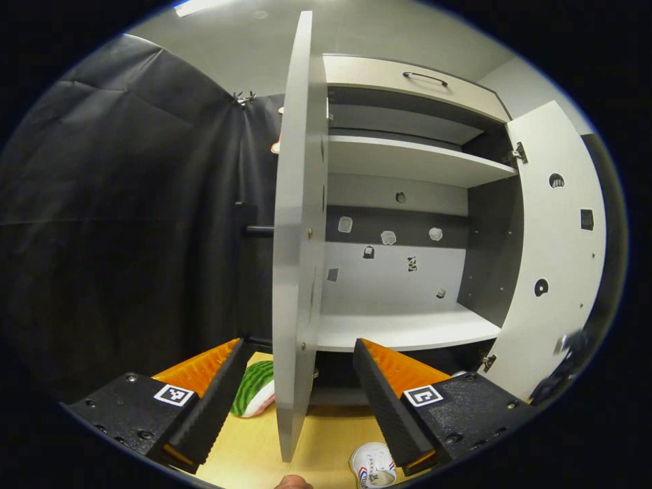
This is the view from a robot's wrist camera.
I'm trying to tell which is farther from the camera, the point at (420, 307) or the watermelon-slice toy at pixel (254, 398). The point at (420, 307)
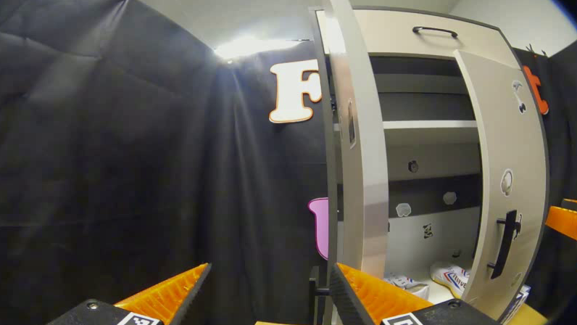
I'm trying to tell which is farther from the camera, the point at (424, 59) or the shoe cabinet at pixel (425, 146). The shoe cabinet at pixel (425, 146)
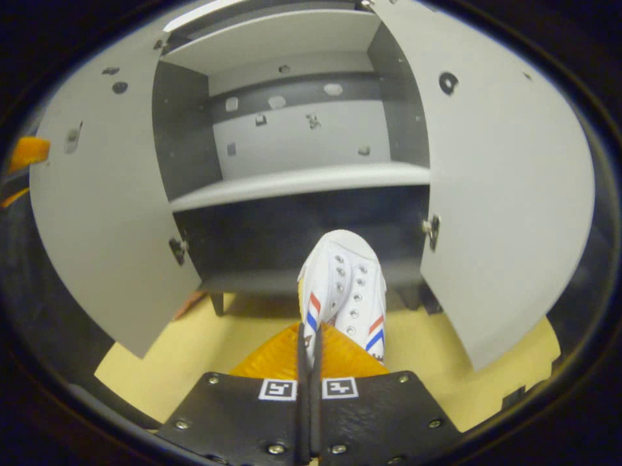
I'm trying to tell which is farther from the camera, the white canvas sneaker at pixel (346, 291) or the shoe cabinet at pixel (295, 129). The shoe cabinet
